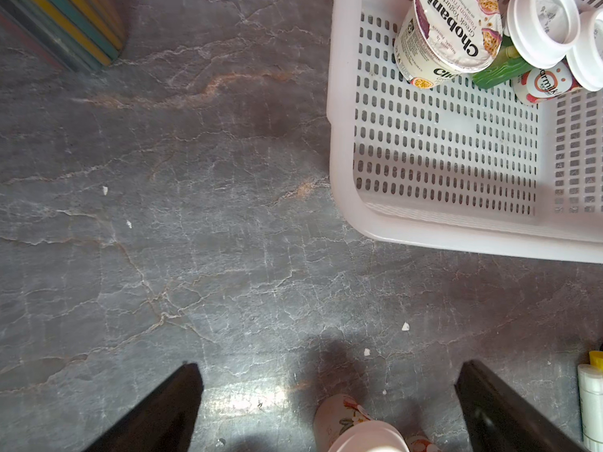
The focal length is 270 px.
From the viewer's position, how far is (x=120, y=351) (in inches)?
8.78

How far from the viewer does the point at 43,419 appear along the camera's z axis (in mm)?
213

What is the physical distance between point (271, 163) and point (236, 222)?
0.06 meters

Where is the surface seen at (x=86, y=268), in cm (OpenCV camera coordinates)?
(-15.9, 3.0, 22.0)

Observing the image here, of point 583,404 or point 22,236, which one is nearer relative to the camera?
point 22,236

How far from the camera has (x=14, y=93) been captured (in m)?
0.21

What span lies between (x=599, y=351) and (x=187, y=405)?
1.659ft

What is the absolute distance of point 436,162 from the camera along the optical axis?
0.28 m

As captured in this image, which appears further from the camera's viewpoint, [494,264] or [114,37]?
[494,264]

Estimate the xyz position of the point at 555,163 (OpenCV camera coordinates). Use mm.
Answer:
(315, -72, 301)

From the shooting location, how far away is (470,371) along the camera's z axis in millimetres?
85

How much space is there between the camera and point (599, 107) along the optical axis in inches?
10.47

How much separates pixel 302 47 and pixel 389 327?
0.27 metres

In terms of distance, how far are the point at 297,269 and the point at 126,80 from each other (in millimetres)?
200

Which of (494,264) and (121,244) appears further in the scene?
(494,264)

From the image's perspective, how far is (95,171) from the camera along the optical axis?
223mm

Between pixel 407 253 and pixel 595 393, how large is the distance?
1.021 feet

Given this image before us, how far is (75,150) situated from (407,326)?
322 millimetres

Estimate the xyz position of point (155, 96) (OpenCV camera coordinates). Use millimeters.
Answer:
(-118, -99, 233)

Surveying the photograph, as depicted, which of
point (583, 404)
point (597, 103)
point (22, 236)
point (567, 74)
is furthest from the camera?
point (583, 404)

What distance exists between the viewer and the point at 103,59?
219mm

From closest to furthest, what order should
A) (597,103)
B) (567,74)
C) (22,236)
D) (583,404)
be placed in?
(22,236)
(567,74)
(597,103)
(583,404)

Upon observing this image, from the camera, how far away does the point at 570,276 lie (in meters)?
0.32
